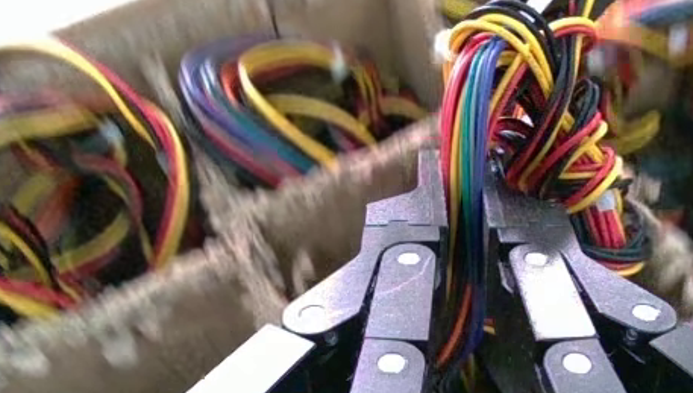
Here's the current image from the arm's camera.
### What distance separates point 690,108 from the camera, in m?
0.219 metres.

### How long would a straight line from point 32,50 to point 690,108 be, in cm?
21.0 centimetres.

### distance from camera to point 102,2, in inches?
8.6 inches.

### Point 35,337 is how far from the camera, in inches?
6.9 inches.

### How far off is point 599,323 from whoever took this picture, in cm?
9.8 centimetres.

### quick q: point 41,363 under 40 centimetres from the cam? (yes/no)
Yes.

